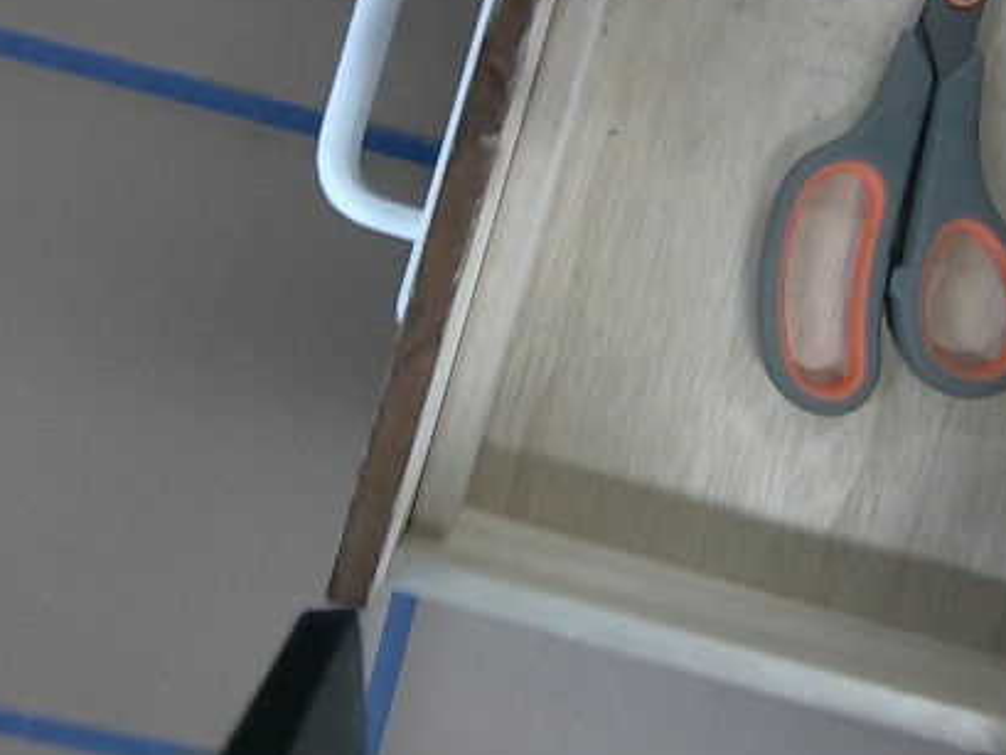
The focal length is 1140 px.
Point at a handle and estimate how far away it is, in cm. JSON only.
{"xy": [839, 195], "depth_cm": 30.7}
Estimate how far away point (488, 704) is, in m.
0.43
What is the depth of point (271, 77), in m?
0.41
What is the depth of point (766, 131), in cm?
31.2
